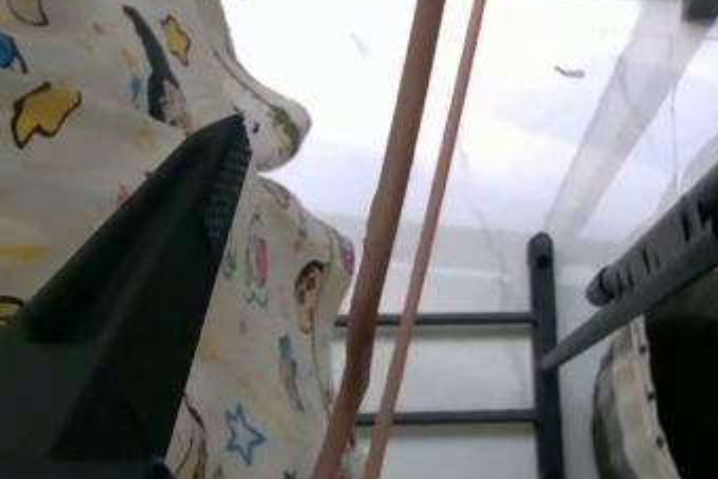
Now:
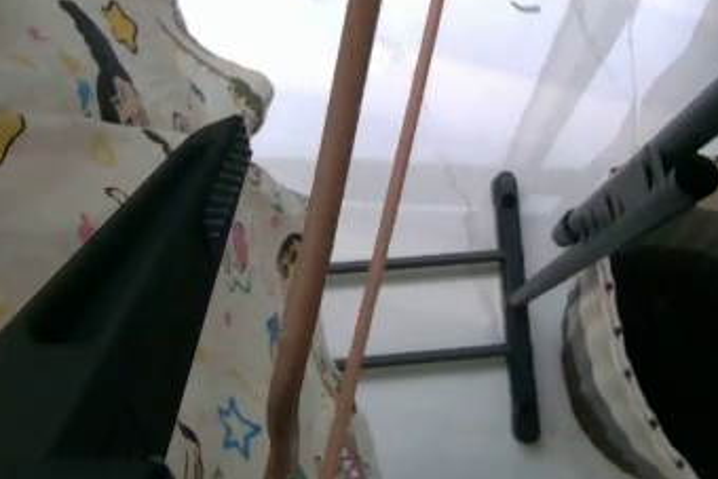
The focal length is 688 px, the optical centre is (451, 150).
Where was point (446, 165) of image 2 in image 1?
[484, 226]
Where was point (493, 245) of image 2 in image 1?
[525, 307]
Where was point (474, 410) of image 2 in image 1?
[500, 478]
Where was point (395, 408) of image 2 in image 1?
[423, 470]
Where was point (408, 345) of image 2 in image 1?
[437, 403]
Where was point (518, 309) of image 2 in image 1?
[548, 373]
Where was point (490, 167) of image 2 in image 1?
[528, 231]
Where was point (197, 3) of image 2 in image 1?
[252, 54]
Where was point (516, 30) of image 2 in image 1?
[559, 94]
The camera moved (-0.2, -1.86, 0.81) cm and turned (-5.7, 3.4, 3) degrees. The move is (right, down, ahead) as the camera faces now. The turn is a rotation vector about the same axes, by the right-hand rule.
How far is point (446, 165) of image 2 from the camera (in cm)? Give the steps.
Match in image 1: (484, 226)
Lens distortion: small
With the camera's turn undone = (484, 226) rotated by (5.7, -3.4, -3) degrees = (445, 156)
Disparity in y = 156 - 165 = -9 px, too small to triangulate
Depth by eye ≈ 107.9 cm
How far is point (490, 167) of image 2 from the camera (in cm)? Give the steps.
Match in image 1: (528, 231)
Lens distortion: small
With the camera's turn undone = (528, 231) rotated by (5.7, -3.4, -3) degrees = (489, 159)
Disparity in y = 159 - 167 = -8 px, too small to triangulate
Depth by eye ≈ 108.5 cm
